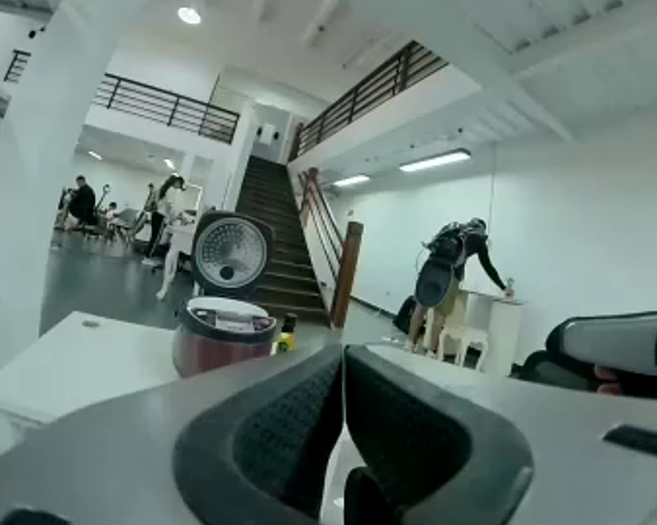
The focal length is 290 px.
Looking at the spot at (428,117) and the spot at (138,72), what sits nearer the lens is the spot at (428,117).
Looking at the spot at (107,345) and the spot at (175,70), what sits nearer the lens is the spot at (107,345).
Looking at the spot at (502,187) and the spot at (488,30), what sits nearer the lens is the spot at (488,30).
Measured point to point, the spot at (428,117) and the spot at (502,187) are 1.25 metres apart.
